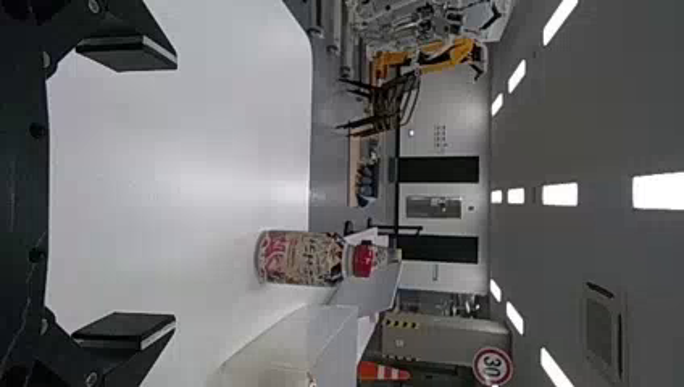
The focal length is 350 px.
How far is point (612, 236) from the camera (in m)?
3.413
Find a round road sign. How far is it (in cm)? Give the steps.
Location: (492, 365)
Edge pixels: (473, 366), (512, 366)
Apparent span = 512 - 473 = 39 px
Actual span ~ 45.2 cm
Distance from the camera = focal length * actual span / apparent span = 350 * 45.2 / 39 = 405.6 cm
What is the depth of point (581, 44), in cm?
420.7
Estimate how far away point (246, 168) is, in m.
0.399
